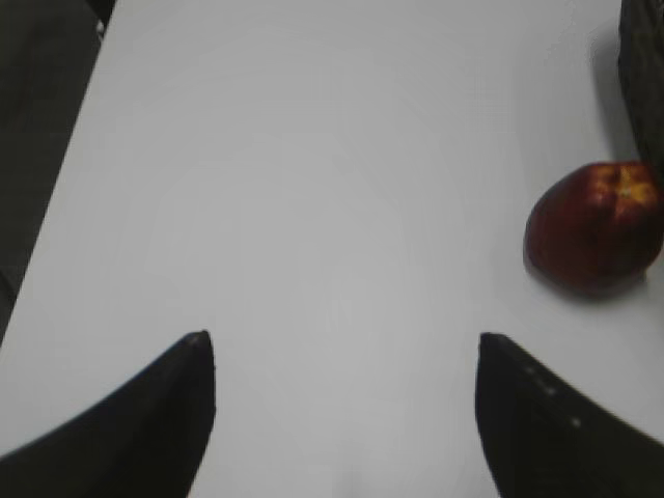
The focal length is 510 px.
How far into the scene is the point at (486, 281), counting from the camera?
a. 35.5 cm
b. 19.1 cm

a

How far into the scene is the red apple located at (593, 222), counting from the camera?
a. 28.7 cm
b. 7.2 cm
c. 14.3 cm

a

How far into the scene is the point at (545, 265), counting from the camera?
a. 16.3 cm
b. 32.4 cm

b

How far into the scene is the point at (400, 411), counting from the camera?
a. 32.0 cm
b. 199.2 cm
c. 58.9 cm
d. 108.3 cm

a

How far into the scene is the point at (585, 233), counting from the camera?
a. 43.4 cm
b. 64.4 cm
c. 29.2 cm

c

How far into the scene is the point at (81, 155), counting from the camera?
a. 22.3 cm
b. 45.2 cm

b

